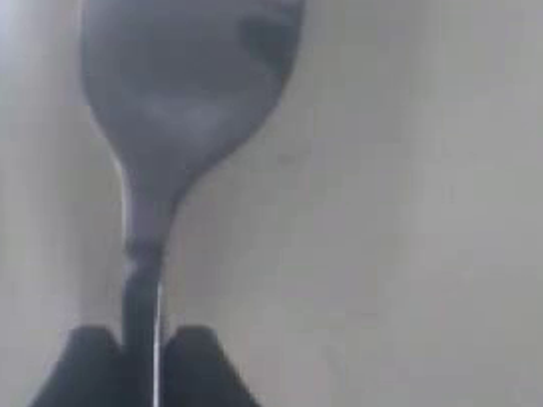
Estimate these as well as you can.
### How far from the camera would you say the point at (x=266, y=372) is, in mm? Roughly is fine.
~146 millimetres.

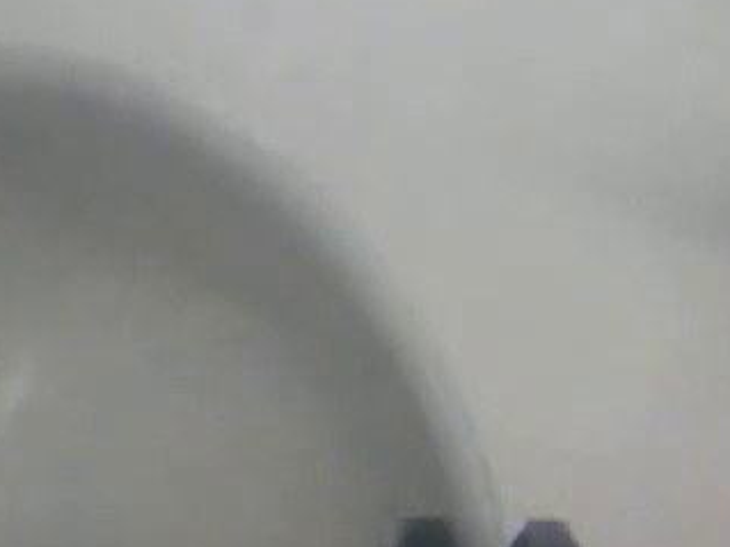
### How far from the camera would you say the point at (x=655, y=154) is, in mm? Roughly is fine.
~453 millimetres.

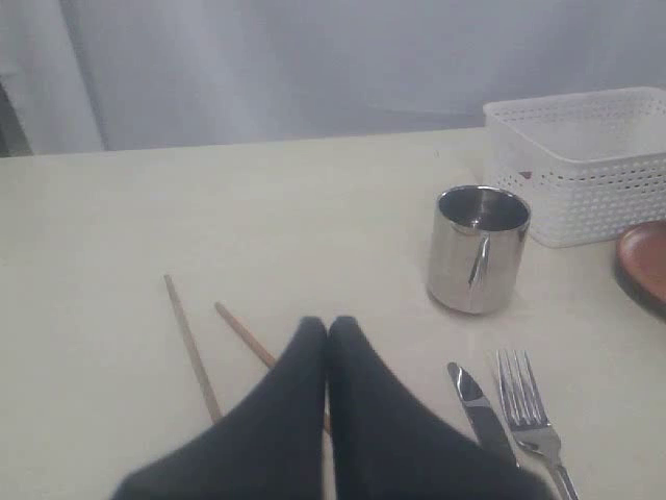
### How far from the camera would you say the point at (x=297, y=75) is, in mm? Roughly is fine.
~790 millimetres.

